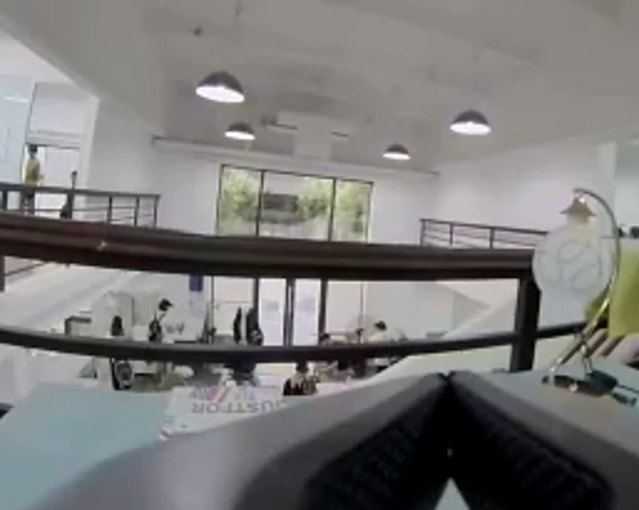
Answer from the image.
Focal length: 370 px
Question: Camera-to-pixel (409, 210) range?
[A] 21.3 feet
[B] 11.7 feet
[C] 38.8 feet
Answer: A

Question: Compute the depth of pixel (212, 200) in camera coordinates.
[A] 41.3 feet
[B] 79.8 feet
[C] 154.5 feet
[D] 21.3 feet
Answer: D

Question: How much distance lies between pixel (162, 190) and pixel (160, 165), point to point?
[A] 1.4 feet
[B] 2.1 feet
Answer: A

